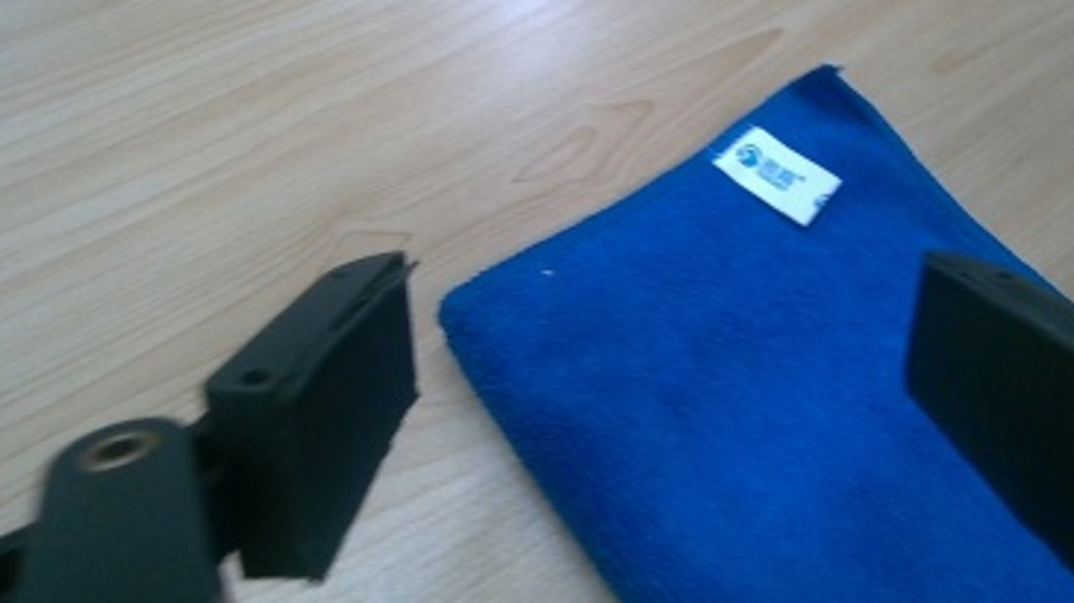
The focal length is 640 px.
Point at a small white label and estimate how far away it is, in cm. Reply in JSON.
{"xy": [766, 169], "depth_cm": 21.4}
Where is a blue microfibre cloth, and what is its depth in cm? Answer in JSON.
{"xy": [681, 345], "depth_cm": 18.2}
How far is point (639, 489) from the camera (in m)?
0.160
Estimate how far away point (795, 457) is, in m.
0.167
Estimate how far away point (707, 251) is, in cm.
19.9
